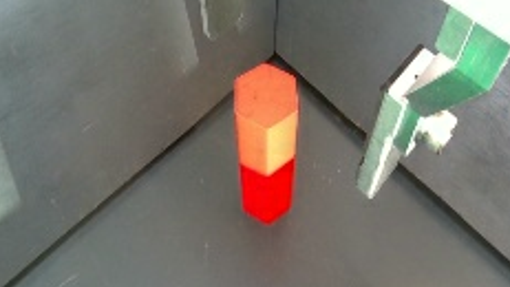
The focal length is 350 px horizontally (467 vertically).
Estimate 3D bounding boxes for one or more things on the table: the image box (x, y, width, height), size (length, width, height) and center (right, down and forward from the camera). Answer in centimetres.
- red hexagonal prism: [234, 64, 64, 159]; [4.8, 4.4, 10.0]; [0.9, 0.9, 28.8] cm

